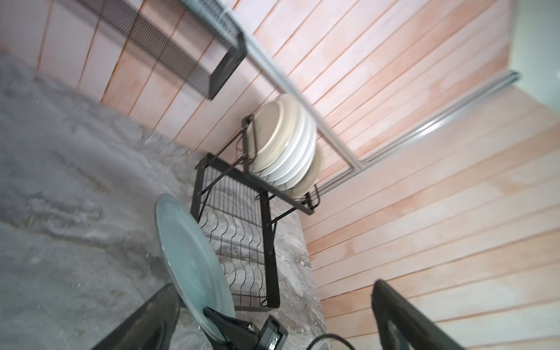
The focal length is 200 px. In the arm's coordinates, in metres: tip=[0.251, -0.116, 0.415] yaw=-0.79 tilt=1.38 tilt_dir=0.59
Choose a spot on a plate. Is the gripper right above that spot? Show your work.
Plate: at (193, 265)
Where the gripper would land: below the picture
Offset right in the picture ≈ 0.045 m
Offset up in the picture ≈ 0.101 m
Picture right, in the arm's axes = (cos(yaw), sin(yaw)) = (cos(-0.79), sin(-0.79)) = (0.704, -0.710)
Picture up, in the arm's axes = (-sin(yaw), cos(yaw)) = (0.710, 0.704)
Move = offset right × picture right + offset up × picture up = 0.045 × (0.704, -0.710) + 0.101 × (0.710, 0.704) = (0.103, 0.039) m
New position = tip + move = (0.251, -0.116) + (0.103, 0.039) = (0.354, -0.077) m
Distance to move = √(0.103² + 0.039²) = 0.110 m
Lined up (within 0.02 m)? 0.110 ≥ 0.02, so no
